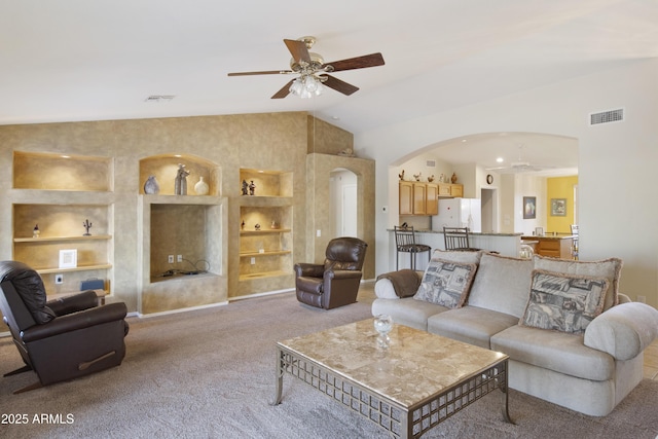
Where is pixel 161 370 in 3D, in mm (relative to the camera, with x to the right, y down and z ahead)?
(-1492, 1350, 3301)

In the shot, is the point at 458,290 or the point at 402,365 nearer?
the point at 402,365

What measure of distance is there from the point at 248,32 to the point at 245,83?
1.39m

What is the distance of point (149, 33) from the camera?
239cm

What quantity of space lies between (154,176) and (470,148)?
666 centimetres

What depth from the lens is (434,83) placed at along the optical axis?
5.49 metres

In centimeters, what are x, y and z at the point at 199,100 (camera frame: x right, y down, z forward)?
(-158, -146, 454)

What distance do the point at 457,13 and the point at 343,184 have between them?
5731mm

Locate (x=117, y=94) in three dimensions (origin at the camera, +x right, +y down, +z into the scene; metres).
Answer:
(-2.07, -1.23, 3.61)

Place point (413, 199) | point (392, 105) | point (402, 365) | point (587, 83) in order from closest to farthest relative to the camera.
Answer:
point (402, 365)
point (587, 83)
point (392, 105)
point (413, 199)

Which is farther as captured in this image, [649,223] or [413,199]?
[413,199]

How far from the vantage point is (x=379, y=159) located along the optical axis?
7578 mm

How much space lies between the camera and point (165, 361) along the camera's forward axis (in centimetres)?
351

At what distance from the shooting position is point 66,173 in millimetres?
4906

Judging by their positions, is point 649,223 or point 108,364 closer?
point 108,364

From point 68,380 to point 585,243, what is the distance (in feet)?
19.3

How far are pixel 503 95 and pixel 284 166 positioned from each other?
3.72 metres

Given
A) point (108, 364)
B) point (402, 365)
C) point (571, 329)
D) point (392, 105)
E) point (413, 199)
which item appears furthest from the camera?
point (413, 199)

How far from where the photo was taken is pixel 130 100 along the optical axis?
13.0ft

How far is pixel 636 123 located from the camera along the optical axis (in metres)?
4.45

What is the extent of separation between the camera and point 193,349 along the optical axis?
3826 millimetres

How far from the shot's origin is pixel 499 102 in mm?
5652

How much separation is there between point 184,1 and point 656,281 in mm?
5535
